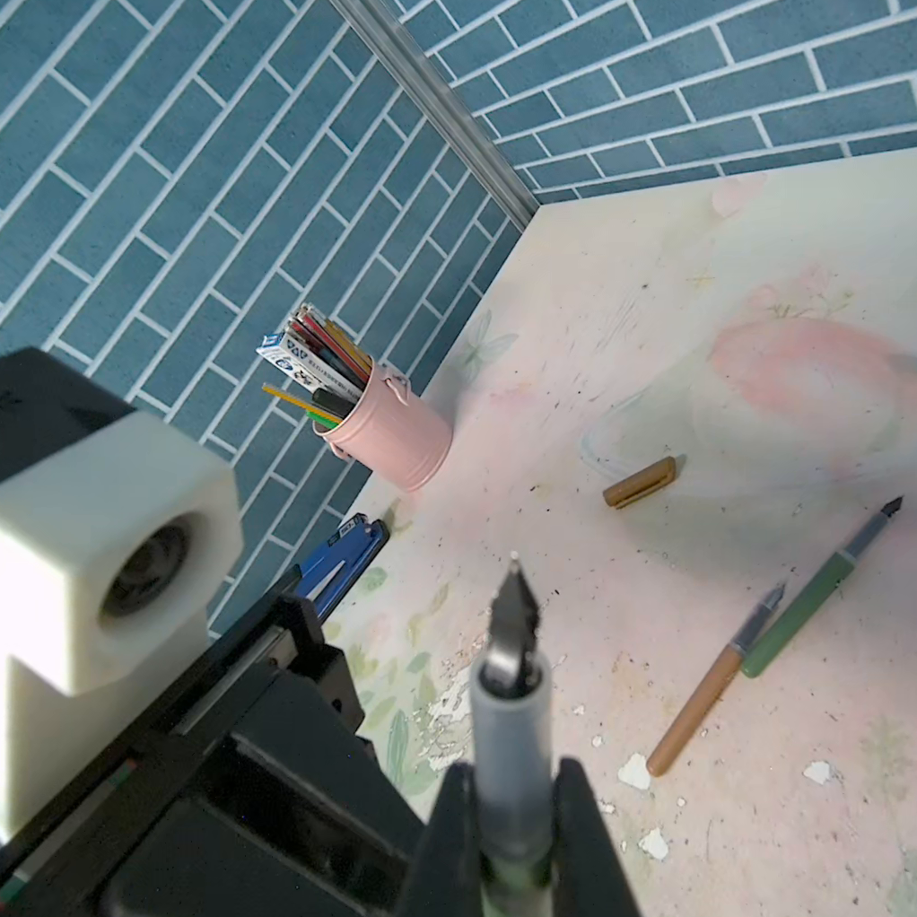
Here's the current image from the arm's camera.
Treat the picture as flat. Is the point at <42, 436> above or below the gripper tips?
Above
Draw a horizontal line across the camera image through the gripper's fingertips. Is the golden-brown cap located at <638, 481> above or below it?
Above
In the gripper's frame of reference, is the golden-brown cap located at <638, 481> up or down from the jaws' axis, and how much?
Down by 0.136 m
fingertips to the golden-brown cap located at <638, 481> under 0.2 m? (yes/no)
No
